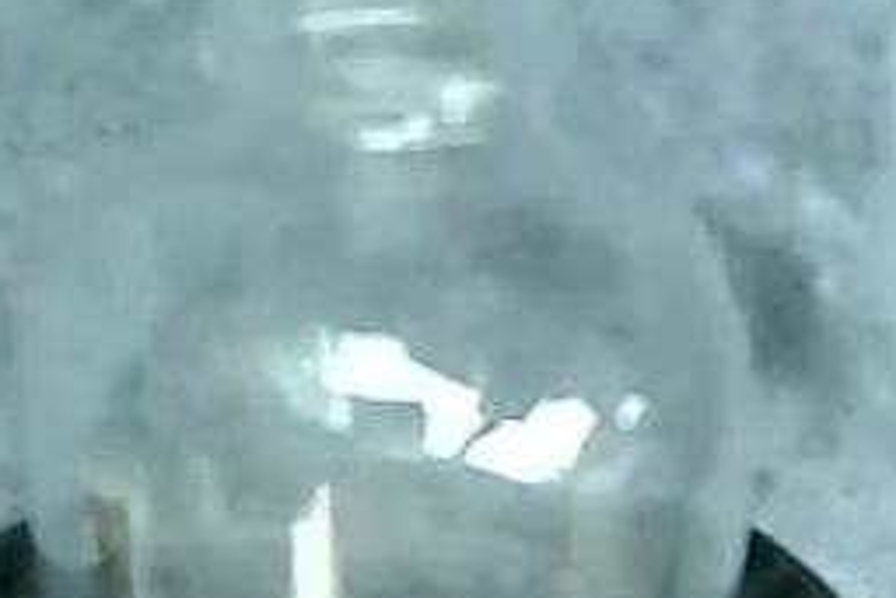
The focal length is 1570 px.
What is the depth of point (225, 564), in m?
0.116
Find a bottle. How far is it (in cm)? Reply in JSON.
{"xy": [386, 424], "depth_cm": 11.0}
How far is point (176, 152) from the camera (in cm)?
10.4
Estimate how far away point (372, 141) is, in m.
0.101
